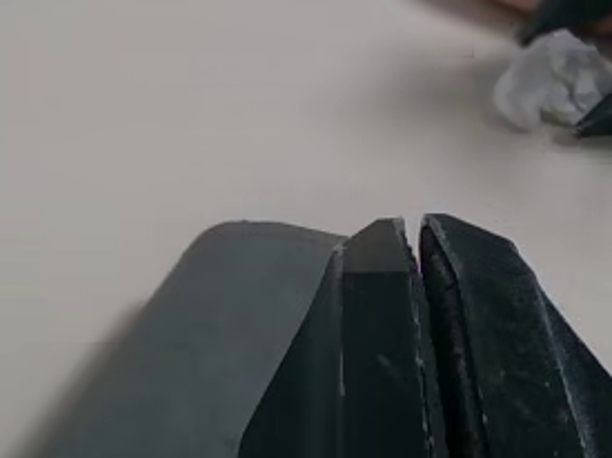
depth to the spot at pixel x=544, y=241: 10.7 in
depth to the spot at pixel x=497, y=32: 15.2 in
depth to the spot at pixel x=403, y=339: 2.8 in
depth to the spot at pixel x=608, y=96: 12.3 in
